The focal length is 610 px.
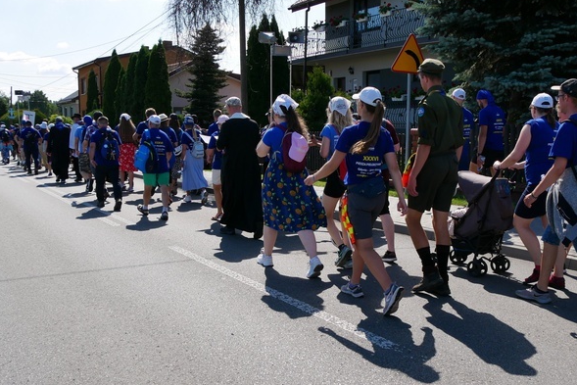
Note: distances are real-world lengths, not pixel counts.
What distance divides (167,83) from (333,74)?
1933cm

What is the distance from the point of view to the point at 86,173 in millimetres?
16730

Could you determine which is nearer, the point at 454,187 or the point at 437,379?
the point at 437,379

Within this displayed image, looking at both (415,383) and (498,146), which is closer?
(415,383)

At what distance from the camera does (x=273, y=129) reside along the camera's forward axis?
6.83m

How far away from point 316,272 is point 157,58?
4158 centimetres

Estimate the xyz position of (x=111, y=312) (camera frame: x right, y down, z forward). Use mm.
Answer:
(-1544, 1051, 5406)

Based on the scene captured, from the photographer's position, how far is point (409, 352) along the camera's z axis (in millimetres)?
4341

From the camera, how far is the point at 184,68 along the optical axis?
180 ft

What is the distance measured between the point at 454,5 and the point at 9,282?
10879mm

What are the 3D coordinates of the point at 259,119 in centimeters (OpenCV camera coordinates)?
(-161, -403, 3377)

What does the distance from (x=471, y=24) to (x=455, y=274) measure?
26.4 feet

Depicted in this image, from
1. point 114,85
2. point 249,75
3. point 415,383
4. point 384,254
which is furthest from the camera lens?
point 114,85

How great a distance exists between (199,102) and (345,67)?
18031 millimetres

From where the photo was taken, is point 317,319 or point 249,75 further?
point 249,75

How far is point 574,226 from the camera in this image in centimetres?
506

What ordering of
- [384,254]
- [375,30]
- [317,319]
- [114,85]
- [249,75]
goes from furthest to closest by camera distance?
[114,85]
[249,75]
[375,30]
[384,254]
[317,319]

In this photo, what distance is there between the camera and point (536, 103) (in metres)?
6.16

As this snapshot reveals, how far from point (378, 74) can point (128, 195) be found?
1584cm

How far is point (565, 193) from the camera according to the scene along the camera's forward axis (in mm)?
5120

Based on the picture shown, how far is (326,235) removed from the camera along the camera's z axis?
9.48 metres

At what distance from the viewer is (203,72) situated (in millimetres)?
45130

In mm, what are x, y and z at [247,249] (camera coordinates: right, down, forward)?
(-560, 776, 8392)
